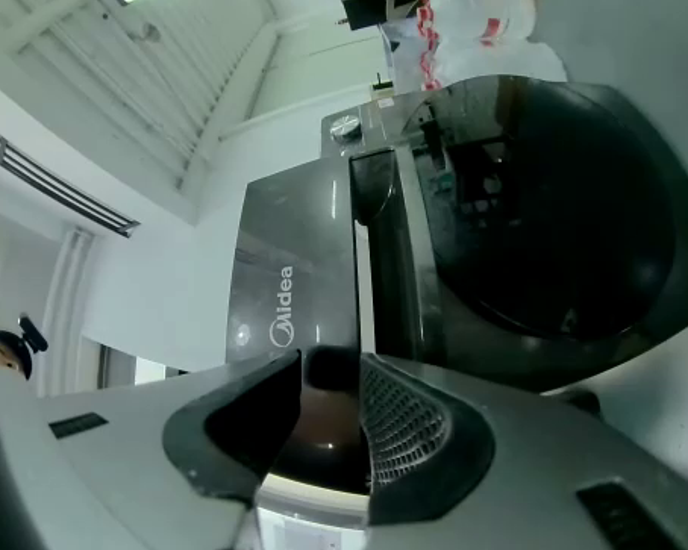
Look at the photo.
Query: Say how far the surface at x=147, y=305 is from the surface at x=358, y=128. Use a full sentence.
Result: In the real scene, the surface at x=147, y=305 and the surface at x=358, y=128 are separated by 233 cm, point to point.
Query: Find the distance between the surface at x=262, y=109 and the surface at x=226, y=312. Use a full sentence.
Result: In the real scene, the surface at x=262, y=109 and the surface at x=226, y=312 are separated by 259 cm, point to point.
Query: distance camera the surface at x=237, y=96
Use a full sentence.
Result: The depth of the surface at x=237, y=96 is 237 cm.
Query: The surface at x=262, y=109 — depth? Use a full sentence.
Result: Measured from the camera, the surface at x=262, y=109 is 240 cm away.
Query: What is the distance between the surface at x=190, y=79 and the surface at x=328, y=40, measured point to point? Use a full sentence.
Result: Measured in 3D, the distance from the surface at x=190, y=79 to the surface at x=328, y=40 is 239 cm.
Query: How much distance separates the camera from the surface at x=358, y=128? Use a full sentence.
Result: The surface at x=358, y=128 has a depth from the camera of 40 cm.
